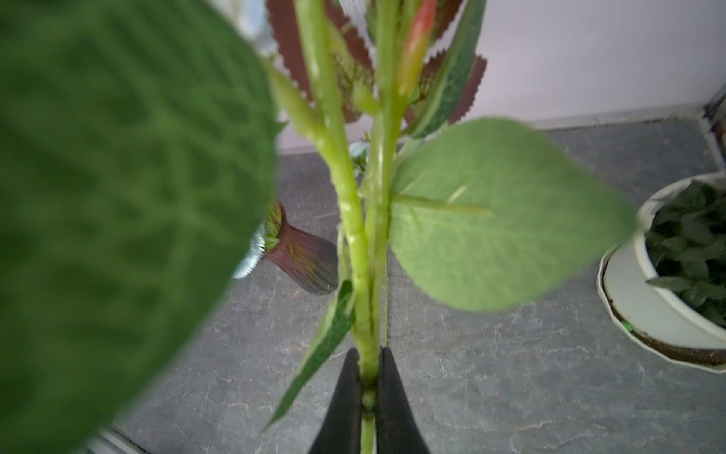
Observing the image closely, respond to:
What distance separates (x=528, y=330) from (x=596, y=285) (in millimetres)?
116

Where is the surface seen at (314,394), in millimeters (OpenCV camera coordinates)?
(-88, 287, 454)

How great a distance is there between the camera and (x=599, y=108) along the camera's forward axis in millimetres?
424

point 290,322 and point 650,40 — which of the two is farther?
point 290,322

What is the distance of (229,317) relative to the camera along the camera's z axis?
0.590 meters

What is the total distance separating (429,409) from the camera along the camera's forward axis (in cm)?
38.6

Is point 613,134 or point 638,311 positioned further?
point 613,134

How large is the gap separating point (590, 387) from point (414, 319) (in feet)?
0.791

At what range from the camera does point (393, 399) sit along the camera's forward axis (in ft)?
0.227

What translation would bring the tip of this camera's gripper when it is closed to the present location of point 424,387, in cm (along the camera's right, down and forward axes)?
(9.6, 19.2, 30.4)

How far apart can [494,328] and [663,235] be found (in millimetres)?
223

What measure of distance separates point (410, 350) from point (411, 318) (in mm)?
49

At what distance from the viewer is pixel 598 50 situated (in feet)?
1.180

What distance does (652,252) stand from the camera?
0.265m

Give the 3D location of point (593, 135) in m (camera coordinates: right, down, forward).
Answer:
(0.421, -0.147, 0.463)

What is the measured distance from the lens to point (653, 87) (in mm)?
377

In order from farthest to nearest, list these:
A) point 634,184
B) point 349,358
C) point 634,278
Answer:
point 634,184
point 634,278
point 349,358

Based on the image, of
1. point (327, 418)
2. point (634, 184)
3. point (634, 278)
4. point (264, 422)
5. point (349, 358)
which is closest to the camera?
point (327, 418)

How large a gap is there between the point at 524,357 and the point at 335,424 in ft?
1.369

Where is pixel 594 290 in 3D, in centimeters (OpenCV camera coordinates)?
(34.1, 9.4, 37.4)

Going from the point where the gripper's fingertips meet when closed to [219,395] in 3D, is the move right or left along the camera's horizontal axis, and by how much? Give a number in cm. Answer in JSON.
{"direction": "left", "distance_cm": 29.6}

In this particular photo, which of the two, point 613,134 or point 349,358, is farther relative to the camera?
point 613,134

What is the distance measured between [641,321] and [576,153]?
10.90 inches

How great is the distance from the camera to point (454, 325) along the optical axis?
420 mm

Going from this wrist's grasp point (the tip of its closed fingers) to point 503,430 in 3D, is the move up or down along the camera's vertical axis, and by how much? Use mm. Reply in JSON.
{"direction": "down", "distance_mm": 216}

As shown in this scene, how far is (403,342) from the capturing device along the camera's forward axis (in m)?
0.436

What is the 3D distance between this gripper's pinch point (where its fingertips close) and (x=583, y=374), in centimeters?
41.1
